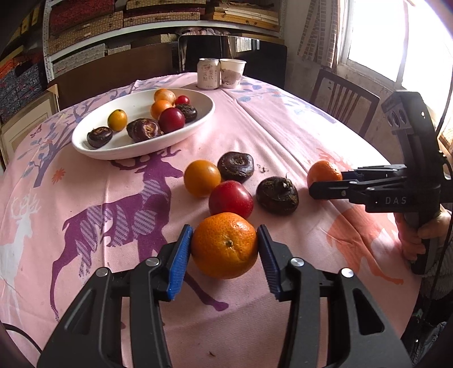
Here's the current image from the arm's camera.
Treated as a south-up map, would the paper cup lie to the north of the large orange at column 224, row 245?
no
Suppose scene points in front of the lens get negative z values. Which object's z is the maximum of the two, the paper cup or the large orange at column 224, row 245?
the large orange
